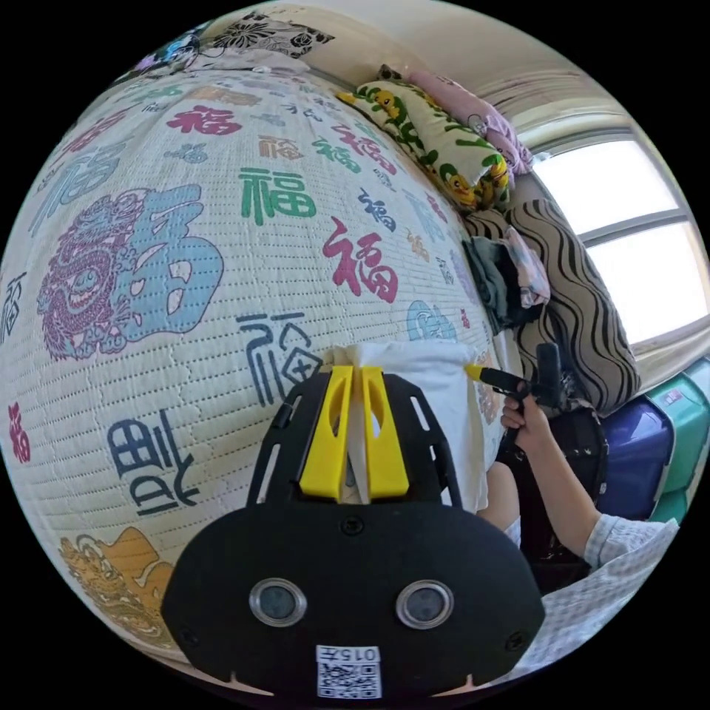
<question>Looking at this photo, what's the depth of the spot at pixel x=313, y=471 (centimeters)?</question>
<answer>about 6.6 cm</answer>
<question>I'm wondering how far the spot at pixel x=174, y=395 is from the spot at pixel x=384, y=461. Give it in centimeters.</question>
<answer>about 10.7 cm</answer>
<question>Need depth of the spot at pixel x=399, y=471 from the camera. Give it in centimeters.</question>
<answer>about 6.6 cm</answer>
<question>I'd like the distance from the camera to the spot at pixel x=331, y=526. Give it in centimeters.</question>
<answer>about 4.5 cm</answer>
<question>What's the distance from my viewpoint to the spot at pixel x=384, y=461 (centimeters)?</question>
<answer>about 6.9 cm</answer>
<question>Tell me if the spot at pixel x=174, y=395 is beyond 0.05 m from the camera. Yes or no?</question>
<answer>yes</answer>
